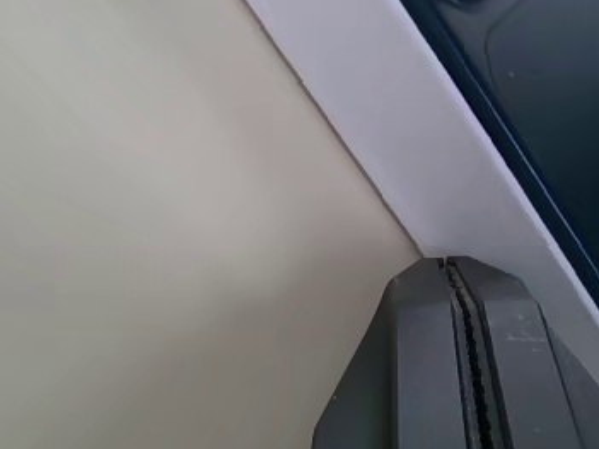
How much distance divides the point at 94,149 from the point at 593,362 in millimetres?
71

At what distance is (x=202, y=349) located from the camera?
0.084 meters

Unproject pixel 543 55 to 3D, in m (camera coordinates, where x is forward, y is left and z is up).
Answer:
(0.099, -0.037, 0.026)

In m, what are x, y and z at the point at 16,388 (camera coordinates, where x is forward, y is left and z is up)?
(0.073, 0.029, -0.017)

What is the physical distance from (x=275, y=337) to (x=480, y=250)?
3.1cm

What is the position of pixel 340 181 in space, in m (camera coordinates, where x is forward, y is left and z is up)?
(0.101, -0.006, 0.006)

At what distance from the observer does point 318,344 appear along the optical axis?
0.095 metres

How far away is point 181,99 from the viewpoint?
0.296 ft

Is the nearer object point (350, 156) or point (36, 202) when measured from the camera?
point (36, 202)

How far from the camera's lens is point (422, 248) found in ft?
0.330

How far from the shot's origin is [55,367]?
0.245 feet

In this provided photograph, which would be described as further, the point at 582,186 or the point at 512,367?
the point at 582,186

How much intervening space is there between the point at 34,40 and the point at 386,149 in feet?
0.155

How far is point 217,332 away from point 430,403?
3.3cm

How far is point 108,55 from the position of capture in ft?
0.289

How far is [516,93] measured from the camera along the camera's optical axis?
0.090 meters

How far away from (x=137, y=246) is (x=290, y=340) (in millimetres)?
24

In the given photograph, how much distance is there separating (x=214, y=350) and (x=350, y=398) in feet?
0.075

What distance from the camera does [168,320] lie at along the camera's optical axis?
8.3 cm

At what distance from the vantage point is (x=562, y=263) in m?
0.087

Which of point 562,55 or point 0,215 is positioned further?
point 562,55
